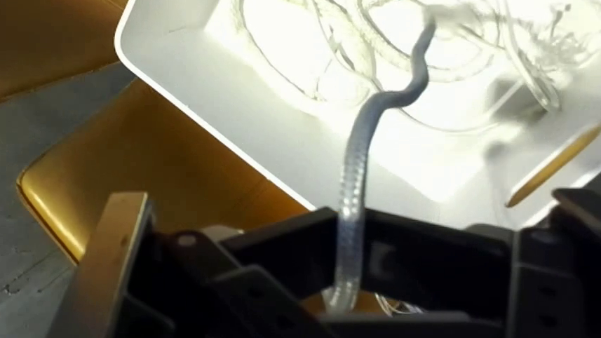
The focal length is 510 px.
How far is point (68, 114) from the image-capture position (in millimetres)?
720

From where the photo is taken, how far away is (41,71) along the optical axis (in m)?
0.497

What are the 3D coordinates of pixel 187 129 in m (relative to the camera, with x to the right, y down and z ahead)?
(-0.134, -0.047, 0.597)

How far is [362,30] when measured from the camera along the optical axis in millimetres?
544

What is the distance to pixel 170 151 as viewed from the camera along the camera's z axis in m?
0.567

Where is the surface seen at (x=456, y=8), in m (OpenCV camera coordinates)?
(0.151, -0.158, 0.522)

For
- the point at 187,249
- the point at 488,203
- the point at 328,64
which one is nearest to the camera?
the point at 187,249

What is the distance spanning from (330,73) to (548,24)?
0.211m

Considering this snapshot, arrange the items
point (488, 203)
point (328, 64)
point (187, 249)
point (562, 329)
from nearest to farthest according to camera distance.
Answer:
point (562, 329) → point (187, 249) → point (488, 203) → point (328, 64)

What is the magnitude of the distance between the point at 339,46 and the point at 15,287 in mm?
423

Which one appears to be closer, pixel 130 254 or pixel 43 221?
pixel 130 254

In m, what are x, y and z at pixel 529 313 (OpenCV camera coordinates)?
(0.037, 0.024, 0.091)

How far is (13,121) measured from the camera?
647 millimetres

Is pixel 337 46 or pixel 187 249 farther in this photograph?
pixel 337 46

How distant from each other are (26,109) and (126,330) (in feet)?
2.280

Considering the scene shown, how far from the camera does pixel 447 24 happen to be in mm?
529

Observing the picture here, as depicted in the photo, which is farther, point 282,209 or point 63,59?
point 282,209

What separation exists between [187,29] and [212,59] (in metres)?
0.044

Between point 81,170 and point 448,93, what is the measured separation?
1.262ft

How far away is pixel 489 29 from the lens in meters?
0.520

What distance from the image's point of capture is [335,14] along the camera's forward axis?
1.787 ft

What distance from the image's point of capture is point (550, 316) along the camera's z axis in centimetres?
9.0

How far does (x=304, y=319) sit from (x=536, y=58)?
0.505 meters
